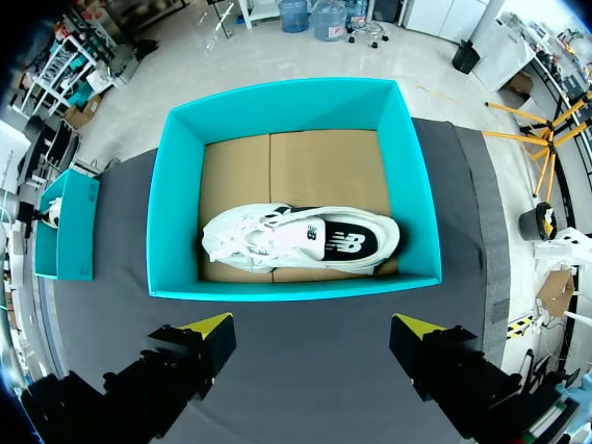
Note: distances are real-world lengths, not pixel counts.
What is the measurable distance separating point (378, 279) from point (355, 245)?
0.206ft

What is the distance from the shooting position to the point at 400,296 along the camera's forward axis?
330mm

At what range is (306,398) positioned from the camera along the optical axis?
1.011ft

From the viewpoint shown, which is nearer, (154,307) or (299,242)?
(299,242)

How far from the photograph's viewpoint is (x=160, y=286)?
256 mm

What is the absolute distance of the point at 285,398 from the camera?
312 mm

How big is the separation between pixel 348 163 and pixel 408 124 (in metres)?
0.147

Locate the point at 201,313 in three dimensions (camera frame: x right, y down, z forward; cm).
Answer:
(-18.3, 16.8, 36.1)

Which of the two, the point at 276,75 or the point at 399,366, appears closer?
the point at 399,366

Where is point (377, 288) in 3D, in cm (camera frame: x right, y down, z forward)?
(8.4, 6.9, 20.9)

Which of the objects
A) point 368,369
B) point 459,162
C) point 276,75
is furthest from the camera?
point 276,75

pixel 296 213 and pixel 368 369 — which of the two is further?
pixel 368 369

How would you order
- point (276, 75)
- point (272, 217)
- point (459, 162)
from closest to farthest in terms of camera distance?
point (272, 217) < point (459, 162) < point (276, 75)

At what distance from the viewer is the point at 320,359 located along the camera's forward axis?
0.323 m

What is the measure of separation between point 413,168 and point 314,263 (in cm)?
17.9

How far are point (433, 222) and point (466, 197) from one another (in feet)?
0.780

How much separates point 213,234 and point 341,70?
1.669m

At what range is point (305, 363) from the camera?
12.77 inches

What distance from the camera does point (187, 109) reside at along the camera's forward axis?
29.7 centimetres

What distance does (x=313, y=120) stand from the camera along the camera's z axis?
36.8cm

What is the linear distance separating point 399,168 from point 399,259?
0.147m

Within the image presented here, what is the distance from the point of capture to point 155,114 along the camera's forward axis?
1.514m

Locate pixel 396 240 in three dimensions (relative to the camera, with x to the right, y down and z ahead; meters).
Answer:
(0.120, 0.021, 0.242)
